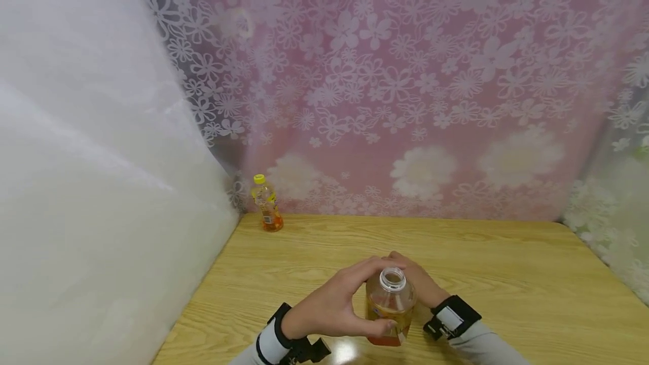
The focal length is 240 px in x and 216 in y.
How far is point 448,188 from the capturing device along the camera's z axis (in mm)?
711

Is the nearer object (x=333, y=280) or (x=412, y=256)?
(x=333, y=280)

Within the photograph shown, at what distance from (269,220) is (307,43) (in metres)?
0.535

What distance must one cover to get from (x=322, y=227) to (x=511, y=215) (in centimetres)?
57.6

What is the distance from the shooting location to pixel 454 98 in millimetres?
555

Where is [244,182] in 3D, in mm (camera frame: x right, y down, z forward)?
(-246, -2, 793)

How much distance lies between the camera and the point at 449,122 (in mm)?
587

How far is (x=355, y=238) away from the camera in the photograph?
0.737m

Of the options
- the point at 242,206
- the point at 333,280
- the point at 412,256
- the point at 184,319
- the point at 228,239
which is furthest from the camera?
the point at 242,206

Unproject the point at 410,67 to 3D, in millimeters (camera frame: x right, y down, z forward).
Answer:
(193, -272, 521)

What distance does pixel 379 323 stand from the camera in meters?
0.300

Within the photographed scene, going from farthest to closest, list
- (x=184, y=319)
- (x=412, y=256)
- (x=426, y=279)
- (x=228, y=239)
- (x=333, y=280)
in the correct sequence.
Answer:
(x=228, y=239)
(x=412, y=256)
(x=184, y=319)
(x=426, y=279)
(x=333, y=280)

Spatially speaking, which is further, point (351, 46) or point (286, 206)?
point (286, 206)

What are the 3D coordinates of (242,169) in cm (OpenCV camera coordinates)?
(-24.1, -4.7, 76.2)

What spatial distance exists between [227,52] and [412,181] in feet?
1.950

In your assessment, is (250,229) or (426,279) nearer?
(426,279)

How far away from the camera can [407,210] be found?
784mm

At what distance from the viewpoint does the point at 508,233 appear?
0.703 m

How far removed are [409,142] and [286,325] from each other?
20.95 inches

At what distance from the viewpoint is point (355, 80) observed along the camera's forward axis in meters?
0.548

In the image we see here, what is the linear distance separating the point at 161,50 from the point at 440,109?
61.6 centimetres

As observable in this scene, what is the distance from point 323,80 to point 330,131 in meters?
0.133

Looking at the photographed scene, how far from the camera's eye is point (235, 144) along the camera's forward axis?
69.9cm
